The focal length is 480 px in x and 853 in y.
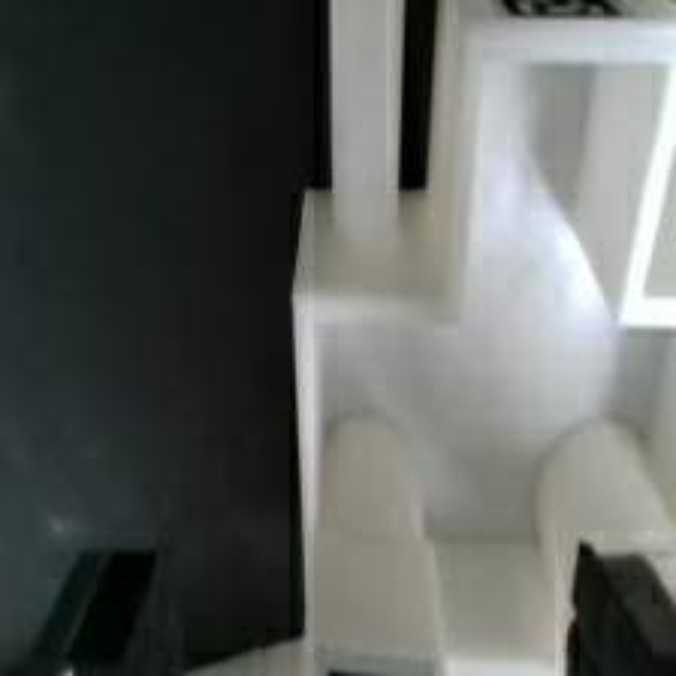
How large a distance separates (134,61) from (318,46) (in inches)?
1.74

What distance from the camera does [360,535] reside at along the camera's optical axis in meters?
0.12

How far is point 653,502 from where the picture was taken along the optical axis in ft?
0.41

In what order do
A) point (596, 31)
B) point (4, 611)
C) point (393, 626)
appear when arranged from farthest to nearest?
point (4, 611), point (393, 626), point (596, 31)

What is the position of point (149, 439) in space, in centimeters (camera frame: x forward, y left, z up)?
(15.2, 6.1, -1.9)

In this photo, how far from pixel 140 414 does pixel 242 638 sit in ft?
0.21

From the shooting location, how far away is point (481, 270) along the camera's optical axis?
0.421 feet

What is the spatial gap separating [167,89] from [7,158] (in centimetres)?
4.5

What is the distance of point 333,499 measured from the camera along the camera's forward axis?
12.8 cm

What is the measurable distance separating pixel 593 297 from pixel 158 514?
0.14 meters

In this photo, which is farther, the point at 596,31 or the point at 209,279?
the point at 209,279

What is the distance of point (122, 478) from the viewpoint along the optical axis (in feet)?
0.52

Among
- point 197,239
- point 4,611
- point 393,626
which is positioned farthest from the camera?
point 4,611

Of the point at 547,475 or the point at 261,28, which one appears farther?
the point at 547,475

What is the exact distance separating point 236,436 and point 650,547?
115 mm

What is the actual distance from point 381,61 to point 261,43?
34 millimetres

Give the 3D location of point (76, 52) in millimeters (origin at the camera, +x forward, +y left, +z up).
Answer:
(114, 64, 38)

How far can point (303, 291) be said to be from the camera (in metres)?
0.10

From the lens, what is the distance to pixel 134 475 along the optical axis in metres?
0.16

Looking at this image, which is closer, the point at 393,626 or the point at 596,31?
the point at 596,31

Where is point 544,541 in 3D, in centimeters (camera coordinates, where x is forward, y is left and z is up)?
(14.4, -6.1, -3.6)

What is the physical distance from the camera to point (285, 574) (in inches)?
6.67

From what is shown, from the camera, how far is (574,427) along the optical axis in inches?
5.63
